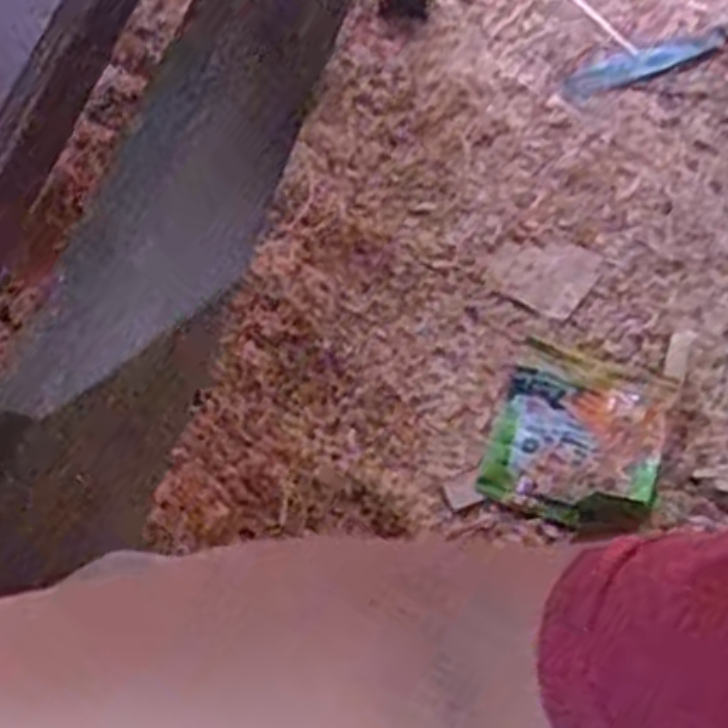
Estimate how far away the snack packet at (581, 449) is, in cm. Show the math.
Opposite edges: (492, 424), (657, 478)
Actual span: about 15.7 cm
Span in pixels = sqrt((657 - 492)^2 + (478 - 424)^2) = 174 px
Focal length: about 1130 px
Depth = focal length * actual span / span in pixels = 1130 * 15.7 / 174 = 102.0 cm
